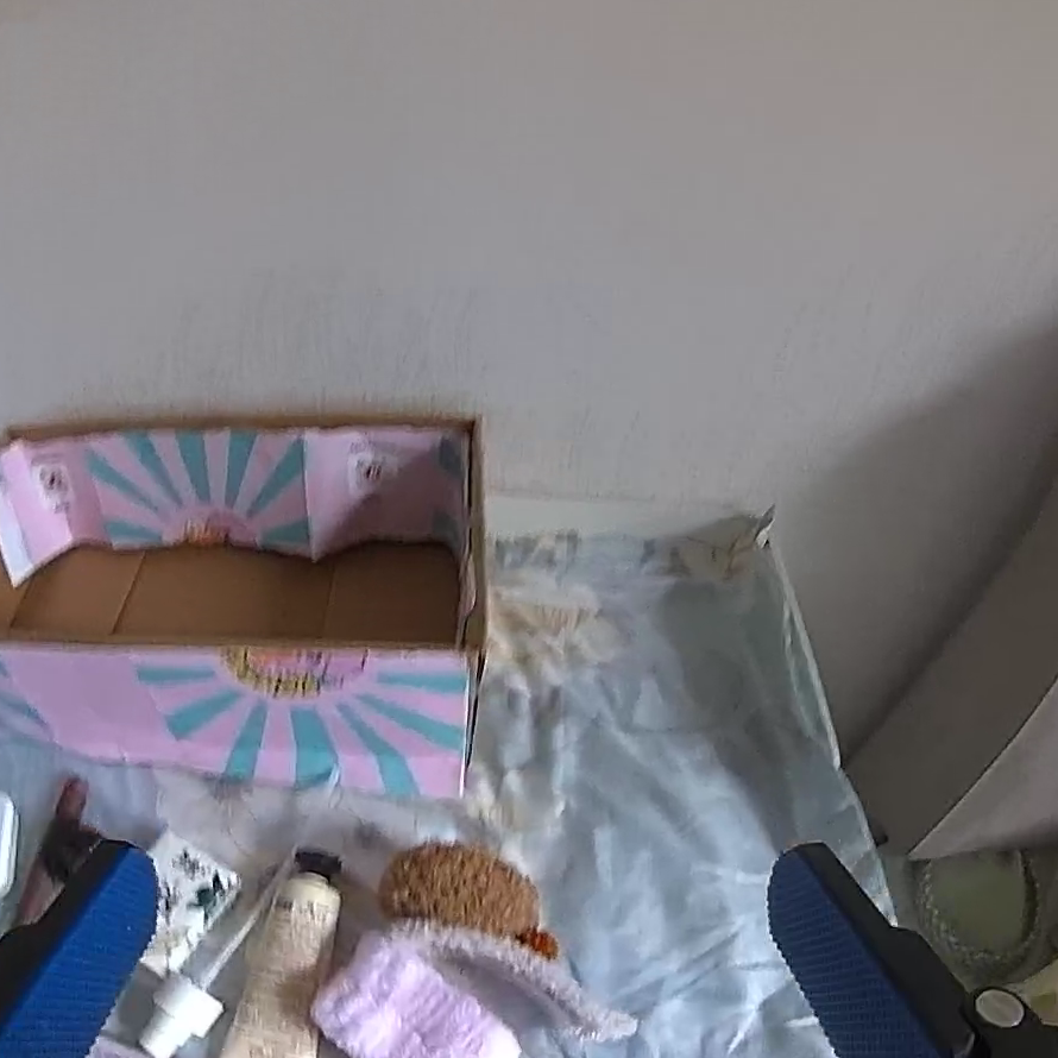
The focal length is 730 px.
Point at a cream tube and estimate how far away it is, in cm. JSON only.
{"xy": [283, 992], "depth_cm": 26.4}
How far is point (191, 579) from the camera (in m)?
0.432
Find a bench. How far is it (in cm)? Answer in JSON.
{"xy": [652, 736], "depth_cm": 35.9}
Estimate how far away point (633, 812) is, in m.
0.331
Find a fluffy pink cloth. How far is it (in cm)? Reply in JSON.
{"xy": [420, 1027], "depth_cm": 24.5}
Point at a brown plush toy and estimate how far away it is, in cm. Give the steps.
Location: (461, 885)
Edges: (385, 871), (540, 908)
Size in pixels = √((540 - 385)² + (908 - 871)²) = 159 px
Physical size ≈ 6.3 cm
Distance = focal length × physical size / size in pixels = 730 × 6.3 / 159 = 28.9 cm
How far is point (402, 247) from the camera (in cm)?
32.7
